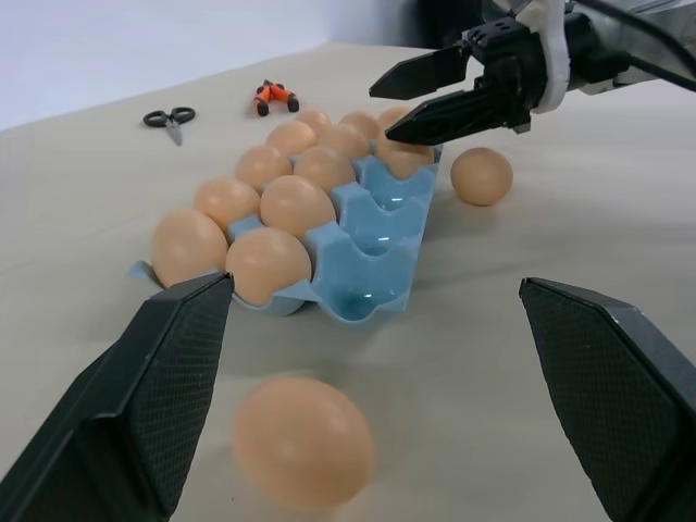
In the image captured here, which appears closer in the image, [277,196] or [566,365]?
[566,365]

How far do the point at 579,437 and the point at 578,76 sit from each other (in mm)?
264

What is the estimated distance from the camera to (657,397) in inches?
2.37

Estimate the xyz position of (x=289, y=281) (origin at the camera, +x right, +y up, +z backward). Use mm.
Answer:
(-32, -10, -237)

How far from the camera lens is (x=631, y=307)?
7.4 cm

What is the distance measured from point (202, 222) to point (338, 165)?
91 millimetres

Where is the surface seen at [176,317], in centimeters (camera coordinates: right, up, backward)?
(-2.9, -0.9, -7.2)

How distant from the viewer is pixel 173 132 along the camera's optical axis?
1.648ft

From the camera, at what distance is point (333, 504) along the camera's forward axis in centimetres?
13.7

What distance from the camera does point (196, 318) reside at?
0.260 feet

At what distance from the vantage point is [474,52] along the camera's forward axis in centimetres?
29.1

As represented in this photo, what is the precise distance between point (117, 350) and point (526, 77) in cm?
27.7

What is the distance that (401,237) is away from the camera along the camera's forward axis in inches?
9.65

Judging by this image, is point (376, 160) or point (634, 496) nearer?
point (634, 496)

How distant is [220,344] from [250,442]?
57 millimetres

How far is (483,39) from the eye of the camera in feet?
0.896

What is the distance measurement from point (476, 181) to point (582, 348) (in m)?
0.268

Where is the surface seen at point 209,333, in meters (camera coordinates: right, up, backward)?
(-0.028, -0.014, -0.087)

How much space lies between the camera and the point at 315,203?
240 millimetres

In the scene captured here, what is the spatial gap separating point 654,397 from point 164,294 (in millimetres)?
82

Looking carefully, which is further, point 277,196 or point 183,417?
point 277,196
